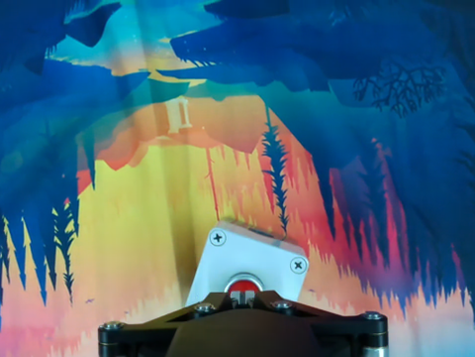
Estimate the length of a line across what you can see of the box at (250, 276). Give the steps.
True span ≈ 7.3 cm
Edge pixels: (199, 260), (299, 292)
Span in the image = √((299 − 199)² + (292 − 260)²) = 105 px
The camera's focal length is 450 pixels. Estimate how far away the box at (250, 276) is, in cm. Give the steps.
Distance = focal length × true span ÷ span in the image = 450 × 7.3 ÷ 105 = 31.3 cm
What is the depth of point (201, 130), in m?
0.392
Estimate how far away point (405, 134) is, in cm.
38.7
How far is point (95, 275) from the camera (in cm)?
39.7
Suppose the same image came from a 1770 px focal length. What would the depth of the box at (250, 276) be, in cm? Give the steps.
Distance = focal length × true span ÷ span in the image = 1770 × 7.3 ÷ 105 = 123.1 cm
